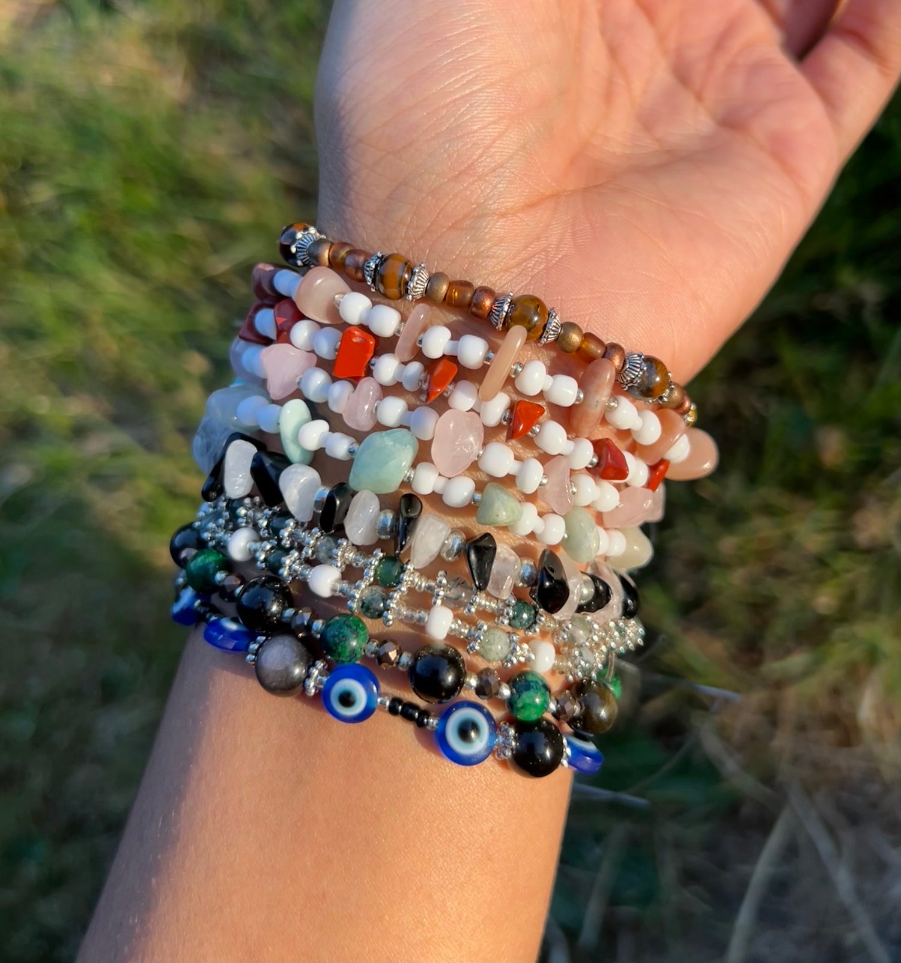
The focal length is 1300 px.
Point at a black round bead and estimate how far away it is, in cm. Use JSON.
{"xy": [436, 673], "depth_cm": 17.3}
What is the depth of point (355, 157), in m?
0.200
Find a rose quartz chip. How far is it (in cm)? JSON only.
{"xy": [457, 441], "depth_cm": 17.8}
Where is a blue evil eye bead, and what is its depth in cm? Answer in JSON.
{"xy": [467, 733], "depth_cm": 17.4}
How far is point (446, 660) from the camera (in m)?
0.174
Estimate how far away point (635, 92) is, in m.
0.234
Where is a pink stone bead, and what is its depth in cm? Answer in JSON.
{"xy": [593, 397], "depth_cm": 18.1}
